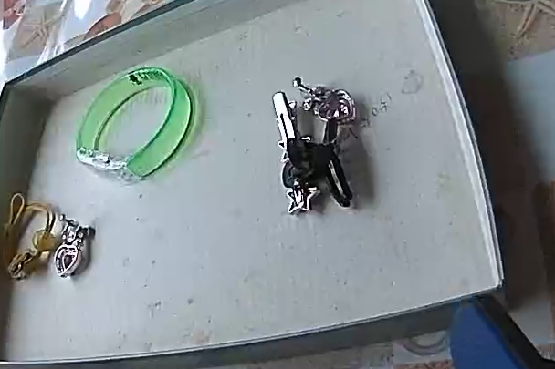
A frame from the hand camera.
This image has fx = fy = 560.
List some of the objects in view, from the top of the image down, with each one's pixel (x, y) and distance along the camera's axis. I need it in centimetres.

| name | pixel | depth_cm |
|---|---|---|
| green plastic wristband | [172, 133] | 31.1 |
| metal hair clip | [309, 166] | 24.3 |

